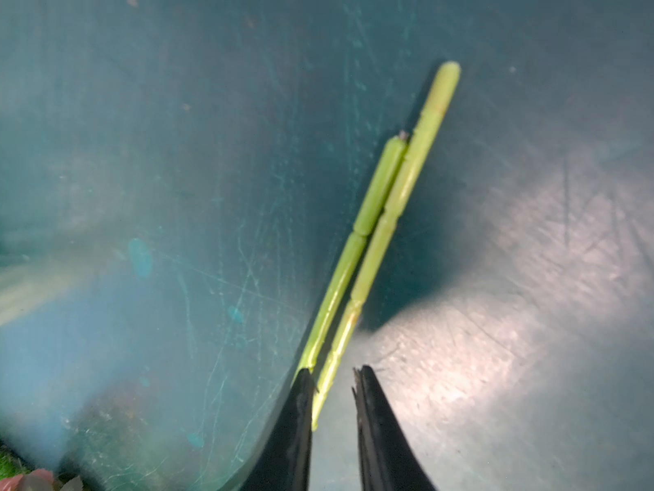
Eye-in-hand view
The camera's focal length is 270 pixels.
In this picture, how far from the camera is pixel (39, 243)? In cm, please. 15.5 cm
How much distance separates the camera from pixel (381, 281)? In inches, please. 3.8 in
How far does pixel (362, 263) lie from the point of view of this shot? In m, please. 0.096 m
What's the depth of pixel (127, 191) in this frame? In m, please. 0.121 m
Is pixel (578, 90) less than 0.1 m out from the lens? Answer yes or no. Yes
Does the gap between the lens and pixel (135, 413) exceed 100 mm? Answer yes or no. Yes
